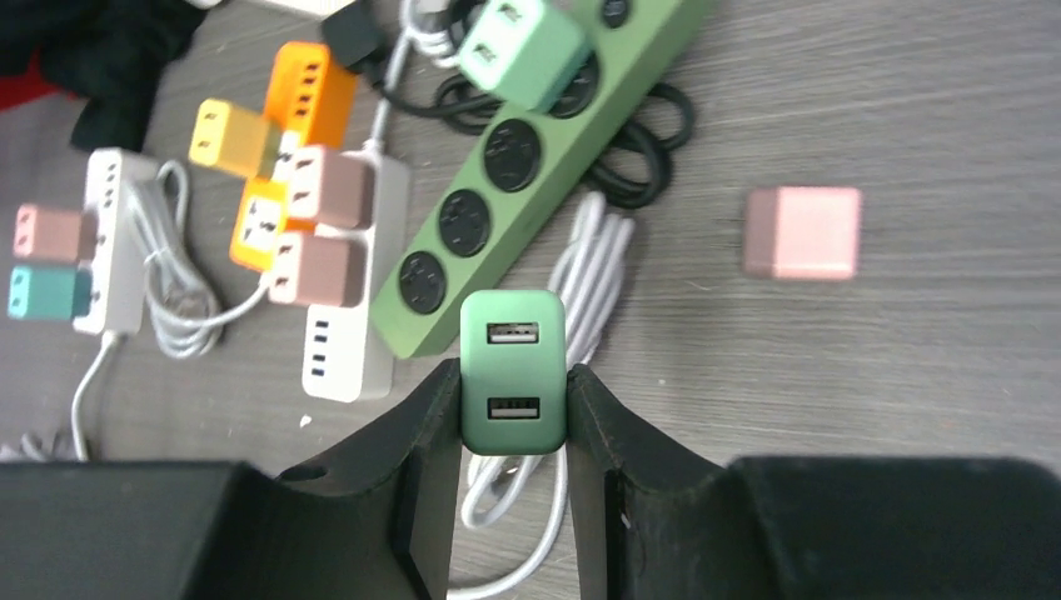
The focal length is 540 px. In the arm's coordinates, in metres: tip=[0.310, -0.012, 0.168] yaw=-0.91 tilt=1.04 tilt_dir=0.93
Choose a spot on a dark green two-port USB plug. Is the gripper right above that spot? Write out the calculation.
Dark green two-port USB plug: pixel (512, 371)
Going straight down, the gripper lands at: (638, 367)
Error right in the image ~ 0.009 m, after correcting for the viewing angle (in raw pixels, the point is left of the landing spot)
Error up in the image ~ 0.000 m
Image right, in the arm's axes = (cos(yaw), sin(yaw)) = (cos(-0.91), sin(-0.91)) = (0.614, -0.790)
Image up, in the arm's axes = (-sin(yaw), cos(yaw)) = (0.790, 0.614)
Move = error right * image right + error up * image up = 0.009 * (0.614, -0.790) + 0.000 * (0.790, 0.614) = (0.006, -0.007) m
New position = tip + move = (0.310, -0.012) + (0.006, -0.007) = (0.316, -0.019) m
Length of the move = sqrt(0.006**2 + (-0.007)**2) = 0.009 m
Lined up (within 0.02 m)? 0.009 < 0.02, so yes
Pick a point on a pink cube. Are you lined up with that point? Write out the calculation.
Pink cube: pixel (803, 233)
Going straight down, the gripper lands at: (638, 367)
Error right in the image ~ 0.080 m
Error up in the image ~ 0.058 m
Image right, in the arm's axes = (cos(yaw), sin(yaw)) = (cos(-0.91), sin(-0.91)) = (0.614, -0.790)
Image up, in the arm's axes = (-sin(yaw), cos(yaw)) = (0.790, 0.614)
Move = error right * image right + error up * image up = 0.080 * (0.614, -0.790) + 0.058 * (0.790, 0.614) = (0.095, -0.028) m
New position = tip + move = (0.310, -0.012) + (0.095, -0.028) = (0.405, -0.040) m
Length of the move = sqrt(0.095**2 + (-0.028)**2) = 0.099 m
Lined up (within 0.02 m)? 0.099 >= 0.02, so no
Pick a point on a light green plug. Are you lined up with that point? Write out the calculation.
Light green plug: pixel (522, 50)
Going straight down, the gripper lands at: (638, 367)
Error right in the image ~ -0.018 m
Error up in the image ~ 0.125 m
Image right, in the arm's axes = (cos(yaw), sin(yaw)) = (cos(-0.91), sin(-0.91)) = (0.614, -0.790)
Image up, in the arm's axes = (-sin(yaw), cos(yaw)) = (0.790, 0.614)
Move = error right * image right + error up * image up = -0.018 * (0.614, -0.790) + 0.125 * (0.790, 0.614) = (0.088, 0.091) m
New position = tip + move = (0.310, -0.012) + (0.088, 0.091) = (0.398, 0.079) m
Length of the move = sqrt(0.088**2 + 0.091**2) = 0.127 m
Lined up (within 0.02 m)? 0.127 >= 0.02, so no
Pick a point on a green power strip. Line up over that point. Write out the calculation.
Green power strip: pixel (526, 163)
Going straight down, the gripper lands at: (638, 367)
Error right in the image ~ -0.040 m
Error up in the image ~ 0.100 m
Image right, in the arm's axes = (cos(yaw), sin(yaw)) = (cos(-0.91), sin(-0.91)) = (0.614, -0.790)
Image up, in the arm's axes = (-sin(yaw), cos(yaw)) = (0.790, 0.614)
Move = error right * image right + error up * image up = -0.040 * (0.614, -0.790) + 0.100 * (0.790, 0.614) = (0.054, 0.093) m
New position = tip + move = (0.310, -0.012) + (0.054, 0.093) = (0.364, 0.081) m
Length of the move = sqrt(0.054**2 + 0.093**2) = 0.108 m
Lined up before moving (within 0.02 m)? 0.108 >= 0.02, so no
